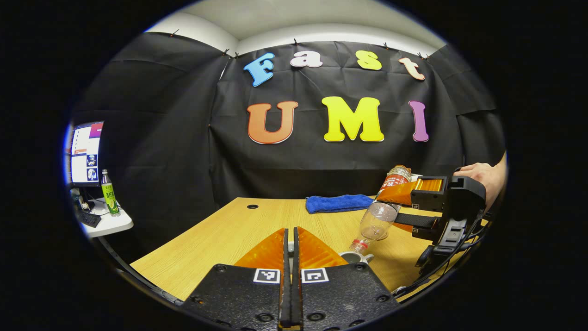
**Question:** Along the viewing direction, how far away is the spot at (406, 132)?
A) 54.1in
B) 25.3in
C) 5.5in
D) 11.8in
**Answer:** B) 25.3in

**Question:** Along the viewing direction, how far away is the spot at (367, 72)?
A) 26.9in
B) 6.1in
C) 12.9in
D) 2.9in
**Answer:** A) 26.9in

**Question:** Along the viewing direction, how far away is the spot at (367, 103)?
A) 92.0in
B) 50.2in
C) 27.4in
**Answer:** C) 27.4in

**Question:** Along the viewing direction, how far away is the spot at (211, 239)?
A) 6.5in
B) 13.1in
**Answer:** B) 13.1in

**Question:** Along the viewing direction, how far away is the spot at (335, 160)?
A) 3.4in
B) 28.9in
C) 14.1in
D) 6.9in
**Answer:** B) 28.9in

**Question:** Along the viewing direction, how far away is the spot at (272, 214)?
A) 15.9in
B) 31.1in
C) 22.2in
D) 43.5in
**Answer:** C) 22.2in

